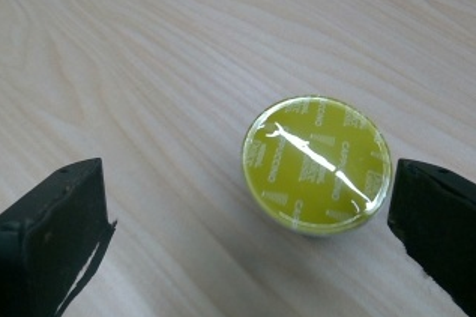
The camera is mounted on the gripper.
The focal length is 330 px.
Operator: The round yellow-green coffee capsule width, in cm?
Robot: 5.0 cm
